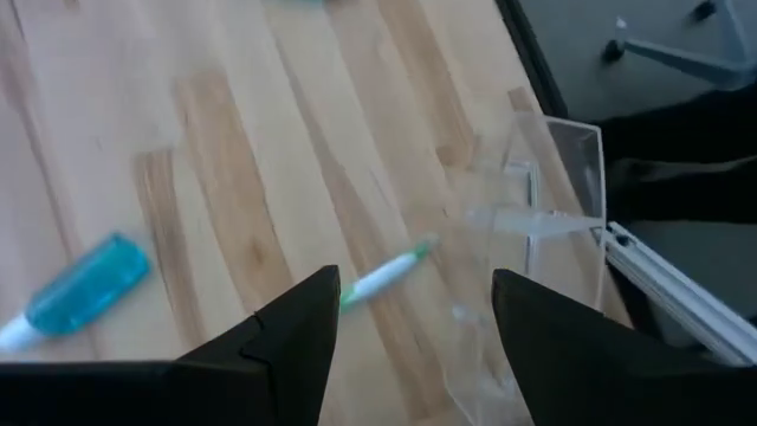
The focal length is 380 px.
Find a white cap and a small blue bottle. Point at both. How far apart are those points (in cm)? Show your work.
White cap: pixel (21, 336), depth: about 24.7 cm
Small blue bottle: pixel (96, 282), depth: about 25.4 cm
Gap in the image plane: about 5.5 cm
Depth gap = 25.4 - 24.7 = 0.7 cm
Straight-line distance = sqrt(gap in the image plane^2 + depth gap^2) = sqrt(5.5^2 + 0.7^2) = 5.5 cm
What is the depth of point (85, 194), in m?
0.27
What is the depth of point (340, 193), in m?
0.29
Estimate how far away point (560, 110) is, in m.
0.31
